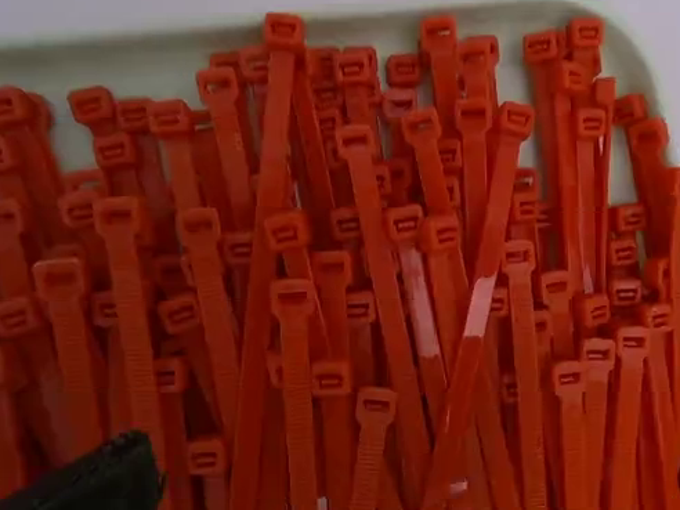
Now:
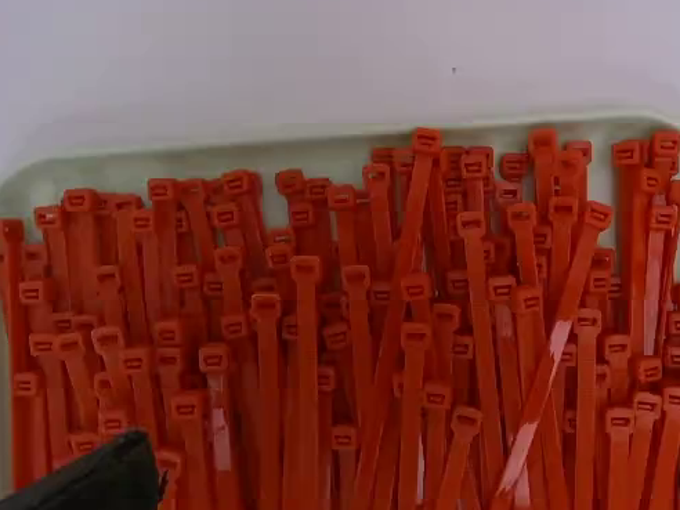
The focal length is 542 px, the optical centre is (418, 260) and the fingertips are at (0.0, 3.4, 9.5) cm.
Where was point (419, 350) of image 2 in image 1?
[299, 317]
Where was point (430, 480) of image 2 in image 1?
[335, 491]
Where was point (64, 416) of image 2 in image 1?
out of view
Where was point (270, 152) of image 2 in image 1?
[52, 62]
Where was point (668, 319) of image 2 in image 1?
[607, 248]
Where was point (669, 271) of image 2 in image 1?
[603, 189]
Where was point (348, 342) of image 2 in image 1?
[198, 318]
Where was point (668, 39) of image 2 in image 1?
out of view
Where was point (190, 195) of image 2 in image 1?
out of view
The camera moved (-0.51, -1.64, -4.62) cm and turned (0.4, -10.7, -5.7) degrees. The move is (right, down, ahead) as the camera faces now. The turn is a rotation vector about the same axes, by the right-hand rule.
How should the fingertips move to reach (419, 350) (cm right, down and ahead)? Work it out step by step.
Same point in image 1: (299, 317)
Lens distortion: small
With the camera's turn undone = (299, 317) rotated by (-0.4, 10.7, 5.7) degrees = (397, 313)
Parallax in y = 313 - 350 = -37 px
Pixels from centre = 313 - 260 = 53 px
Depth = (focal length × move down - pixels from centre × move ahead) / parallax = (542 × (-1.64) - 53 × (-4.62)) / (-37) = (-888.88 - (-244.86)) / (-37) = -644.02 / (-37) = 17.4 cm
Right of the camera = (x - centre x) × depth / focal length = (419 - 418) × 17.4 / 542 = 0.0 cm
Down from the camera = (y - centre y) × depth / focal length = (350 - 260) × 17.4 / 542 = 2.9 cm
Offset = (right, down, depth) - fingertips = (0.0, 2.9, 17.4) - (0.0, 3.4, 9.5) = (0.0, -0.5, 7.9) cm
Between the fingers? no
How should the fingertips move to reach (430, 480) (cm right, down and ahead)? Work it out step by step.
Same point in image 1: (335, 491)
Lens distortion: small
With the camera's turn undone = (335, 491) rotated by (-0.4, 10.7, 5.7) degrees = (414, 488)
Parallax in x = 414 - 430 = -16 px
Pixels from centre = 414 - 418 = -4 px
Depth = (focal length × move right - pixels from centre × move ahead) / parallax = (542 × (-0.51) - (-4) × (-4.62)) / (-16) = (-276.42 - 18.48) / (-16) = -294.9 / (-16) = 18.4 cm
Right of the camera = (x - centre x) × depth / focal length = (430 - 418) × 18.4 / 542 = 0.4 cm
Down from the camera = (y - centre y) × depth / focal length = (480 - 260) × 18.4 / 542 = 7.5 cm
Offset = (right, down, depth) - fingertips = (0.4, 7.5, 18.4) - (0.0, 3.4, 9.5) = (0.4, 4.1, 8.9) cm
Between the fingers? no
